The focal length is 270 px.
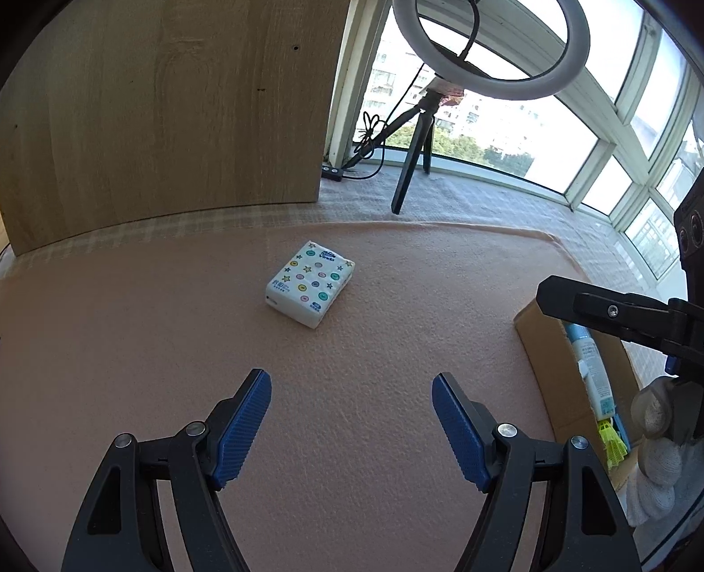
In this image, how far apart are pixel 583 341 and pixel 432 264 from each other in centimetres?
23.7

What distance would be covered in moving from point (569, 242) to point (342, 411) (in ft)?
2.295

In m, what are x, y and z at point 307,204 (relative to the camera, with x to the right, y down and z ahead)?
(-0.060, -0.111, 0.356)

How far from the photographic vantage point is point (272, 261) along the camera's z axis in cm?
27.8

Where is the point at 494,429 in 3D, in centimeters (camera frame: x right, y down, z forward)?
(4.5, 4.5, 6.9)

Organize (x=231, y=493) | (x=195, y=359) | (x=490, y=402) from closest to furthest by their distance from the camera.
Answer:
(x=231, y=493), (x=195, y=359), (x=490, y=402)

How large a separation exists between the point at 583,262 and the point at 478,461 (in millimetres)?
698

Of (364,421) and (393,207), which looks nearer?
(364,421)

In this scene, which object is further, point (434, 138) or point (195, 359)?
point (434, 138)

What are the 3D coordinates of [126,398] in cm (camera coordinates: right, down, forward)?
(-18.8, 9.0, 15.5)

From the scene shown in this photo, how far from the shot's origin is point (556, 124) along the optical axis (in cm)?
51.1

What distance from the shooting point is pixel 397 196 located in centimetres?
37.6

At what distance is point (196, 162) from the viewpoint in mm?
265

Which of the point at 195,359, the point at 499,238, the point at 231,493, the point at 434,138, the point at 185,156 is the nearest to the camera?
the point at 231,493

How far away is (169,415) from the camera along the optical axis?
16.0 cm

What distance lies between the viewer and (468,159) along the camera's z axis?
57.5 centimetres

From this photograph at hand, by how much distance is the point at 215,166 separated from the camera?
0.910ft

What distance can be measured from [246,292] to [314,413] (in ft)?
0.422

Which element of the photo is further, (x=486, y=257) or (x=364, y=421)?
(x=486, y=257)

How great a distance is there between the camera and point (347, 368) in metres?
0.223

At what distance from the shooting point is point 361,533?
13.7cm

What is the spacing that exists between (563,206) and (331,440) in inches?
40.10

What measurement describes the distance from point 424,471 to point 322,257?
21.0 cm
